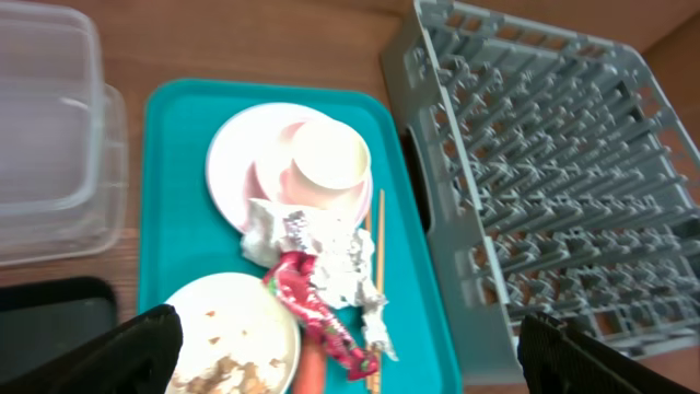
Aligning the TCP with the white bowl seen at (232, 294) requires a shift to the left.
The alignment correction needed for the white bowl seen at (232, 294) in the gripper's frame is 10.9 centimetres to the left and 15.3 centimetres down.
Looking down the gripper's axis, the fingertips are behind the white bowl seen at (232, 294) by 18.4 centimetres.
